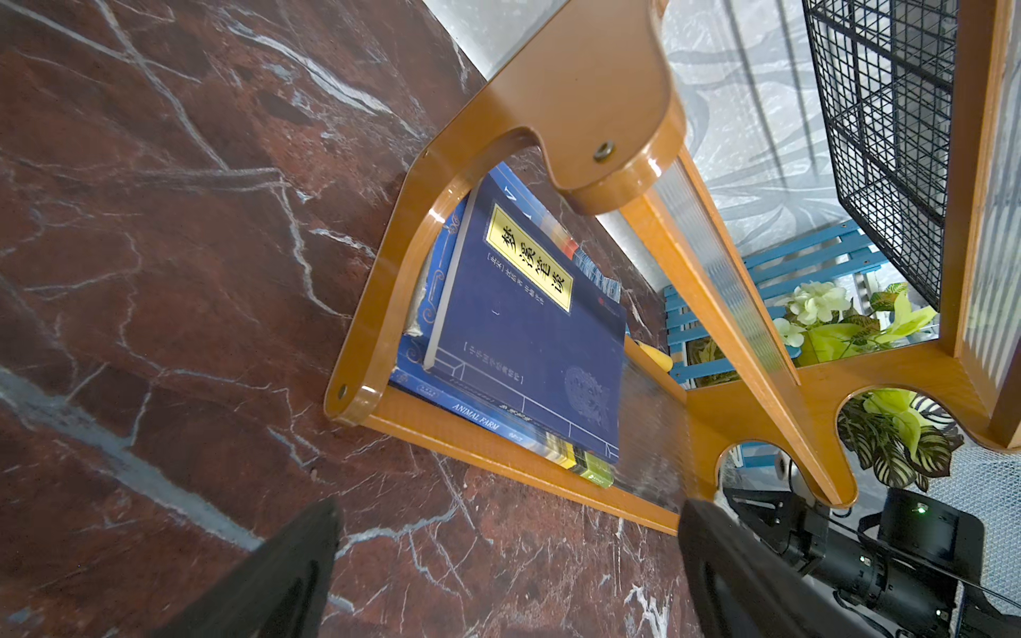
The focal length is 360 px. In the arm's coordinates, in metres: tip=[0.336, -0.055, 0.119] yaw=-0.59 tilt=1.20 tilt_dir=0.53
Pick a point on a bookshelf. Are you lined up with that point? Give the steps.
Bookshelf: at (602, 83)
Going straight down, the gripper lands at: (327, 529)
Gap right in the picture ≈ -0.011 m, after correcting for the viewing angle (in raw pixels, the point is right of the landing spot)
Gap up in the picture ≈ 0.114 m
Picture right, in the arm's axes = (cos(yaw), sin(yaw)) = (cos(-0.59), sin(-0.59)) = (0.831, -0.556)
Picture up, in the arm's axes = (-sin(yaw), cos(yaw)) = (0.556, 0.831)
Move = gap right * picture right + gap up * picture up = -0.011 * (0.831, -0.556) + 0.114 * (0.556, 0.831) = (0.054, 0.101) m
New position = tip + move = (0.336, -0.055) + (0.054, 0.101) = (0.390, 0.046) m
Length of the move = sqrt(0.054^2 + 0.101^2) = 0.115 m
Lined up (within 0.02 m)? 0.115 >= 0.02, so no
